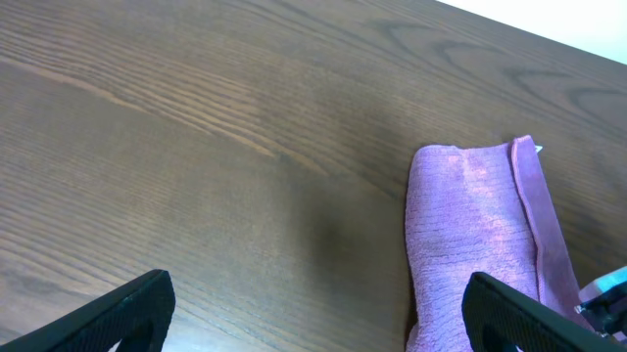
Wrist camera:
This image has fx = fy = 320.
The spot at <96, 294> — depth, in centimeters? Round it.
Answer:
28 centimetres
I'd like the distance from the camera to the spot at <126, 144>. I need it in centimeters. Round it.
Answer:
34 centimetres
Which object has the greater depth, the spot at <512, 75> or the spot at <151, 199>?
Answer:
the spot at <512, 75>
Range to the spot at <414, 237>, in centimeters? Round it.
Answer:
34 centimetres
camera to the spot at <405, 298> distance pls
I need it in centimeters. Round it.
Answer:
31 centimetres
